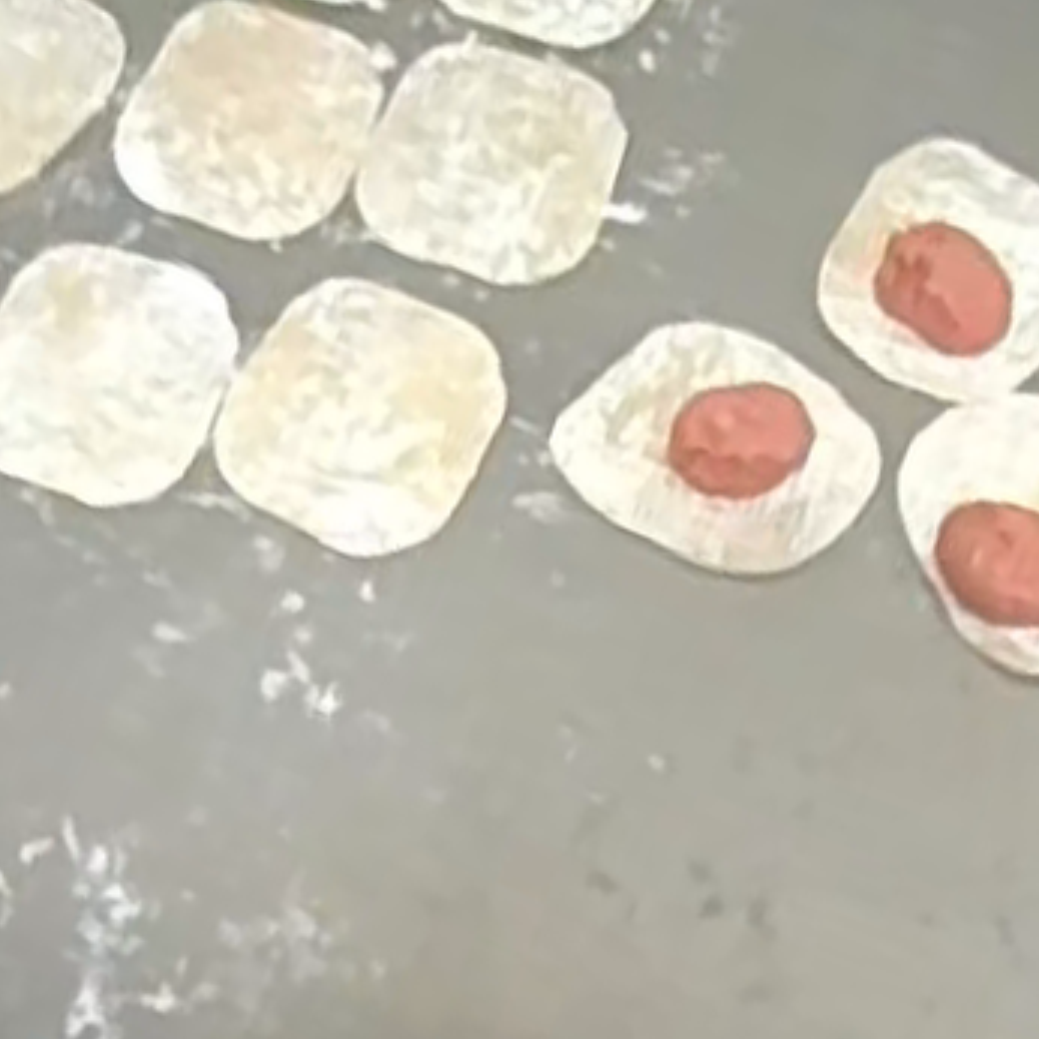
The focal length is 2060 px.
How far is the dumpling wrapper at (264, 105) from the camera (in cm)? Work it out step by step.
Opposite edges: (133, 86), (356, 171)
True size ≈ 7.5 cm
Size in the image = √((356 − 133)² + (171 − 86)²) = 239 px
Depth = focal length × true size ÷ size in the image = 2060 × 7.5 ÷ 239 = 64.6 cm
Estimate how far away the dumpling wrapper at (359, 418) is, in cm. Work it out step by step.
Opposite edges: (419, 299), (300, 533)
True size ≈ 7.6 cm
Size in the image = √((419 − 300)² + (533 − 299)²) = 263 px
Depth = focal length × true size ÷ size in the image = 2060 × 7.6 ÷ 263 = 59.5 cm
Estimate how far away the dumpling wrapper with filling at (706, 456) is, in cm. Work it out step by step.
Opposite edges: (604, 371), (839, 537)
True size ≈ 8.1 cm
Size in the image = √((839 − 604)² + (537 − 371)²) = 288 px
Depth = focal length × true size ÷ size in the image = 2060 × 8.1 ÷ 288 = 57.9 cm
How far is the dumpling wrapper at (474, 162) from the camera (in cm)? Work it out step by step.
Opposite edges: (375, 128), (610, 203)
True size ≈ 7.6 cm
Size in the image = √((610 − 375)² + (203 − 128)²) = 247 px
Depth = focal length × true size ÷ size in the image = 2060 × 7.6 ÷ 247 = 63.4 cm
